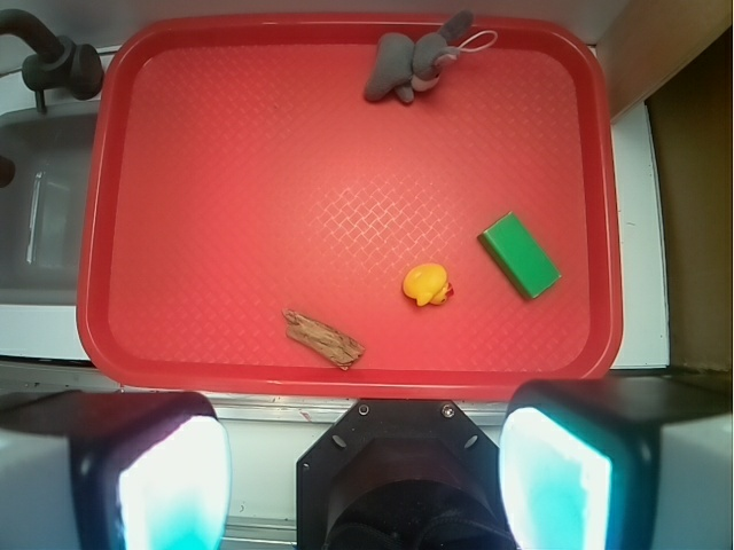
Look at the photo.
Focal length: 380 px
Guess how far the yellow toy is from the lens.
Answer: It's 11.1 inches away.
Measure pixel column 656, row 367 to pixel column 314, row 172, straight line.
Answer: They're about 12.8 inches apart.
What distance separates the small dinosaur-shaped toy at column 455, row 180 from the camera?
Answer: I can't answer that: there isn't a small dinosaur-shaped toy in the photo.
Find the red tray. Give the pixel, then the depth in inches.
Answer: column 344, row 378, 10.9 inches
